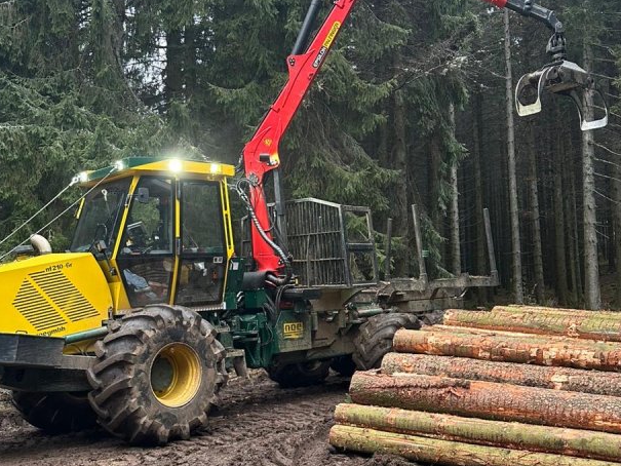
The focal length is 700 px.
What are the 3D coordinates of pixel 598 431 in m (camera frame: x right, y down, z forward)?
(2.21, 1.52, 5.40)

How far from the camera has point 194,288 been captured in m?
8.36

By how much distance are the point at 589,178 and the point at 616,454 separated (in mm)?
13494

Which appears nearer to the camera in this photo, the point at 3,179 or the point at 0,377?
the point at 0,377

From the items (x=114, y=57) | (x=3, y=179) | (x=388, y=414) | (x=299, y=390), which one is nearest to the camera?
(x=388, y=414)

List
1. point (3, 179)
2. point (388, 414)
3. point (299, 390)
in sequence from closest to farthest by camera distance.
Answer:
point (388, 414) → point (299, 390) → point (3, 179)

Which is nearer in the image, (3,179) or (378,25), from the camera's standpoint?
(3,179)

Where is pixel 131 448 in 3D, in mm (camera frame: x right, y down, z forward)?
(-1779, 2138, 7013)

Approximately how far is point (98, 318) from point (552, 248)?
938 inches

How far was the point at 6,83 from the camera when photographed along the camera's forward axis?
44.1 feet

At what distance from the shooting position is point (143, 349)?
687 cm

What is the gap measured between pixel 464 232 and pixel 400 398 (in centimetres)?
2320

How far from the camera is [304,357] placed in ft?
31.9

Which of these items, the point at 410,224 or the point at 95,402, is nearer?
the point at 95,402

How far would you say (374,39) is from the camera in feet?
51.3

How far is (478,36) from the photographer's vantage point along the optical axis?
17.9 meters

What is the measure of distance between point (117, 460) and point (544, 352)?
407 centimetres

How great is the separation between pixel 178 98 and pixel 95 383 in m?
10.2

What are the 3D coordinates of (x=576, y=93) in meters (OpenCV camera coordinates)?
(3.40, -1.78, 8.84)

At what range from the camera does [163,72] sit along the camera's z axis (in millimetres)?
17024

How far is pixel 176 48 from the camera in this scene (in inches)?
664

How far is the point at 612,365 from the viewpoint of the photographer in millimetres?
6232

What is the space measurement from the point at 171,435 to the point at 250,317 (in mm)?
2186
